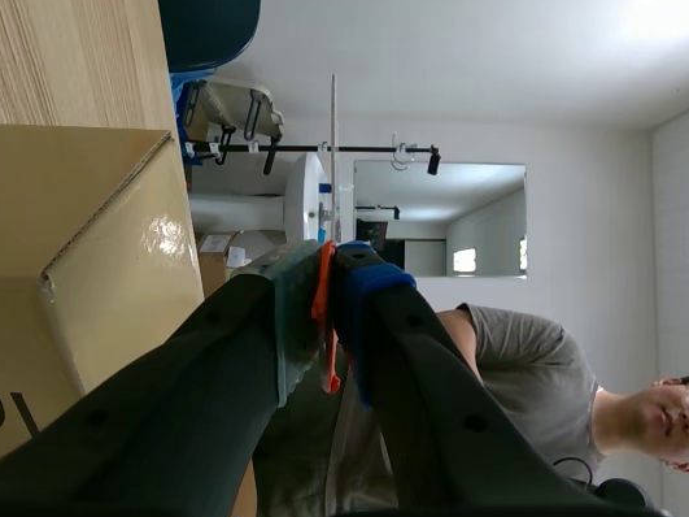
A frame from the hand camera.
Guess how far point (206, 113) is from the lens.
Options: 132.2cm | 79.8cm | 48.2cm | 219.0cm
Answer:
219.0cm
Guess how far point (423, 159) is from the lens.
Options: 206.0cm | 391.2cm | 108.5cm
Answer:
206.0cm
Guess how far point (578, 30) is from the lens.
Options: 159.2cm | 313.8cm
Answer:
159.2cm
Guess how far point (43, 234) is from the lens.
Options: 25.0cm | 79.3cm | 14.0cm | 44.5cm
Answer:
14.0cm
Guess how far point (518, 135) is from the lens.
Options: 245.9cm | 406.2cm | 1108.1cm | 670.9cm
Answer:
245.9cm
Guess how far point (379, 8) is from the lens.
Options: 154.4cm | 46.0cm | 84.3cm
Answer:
154.4cm
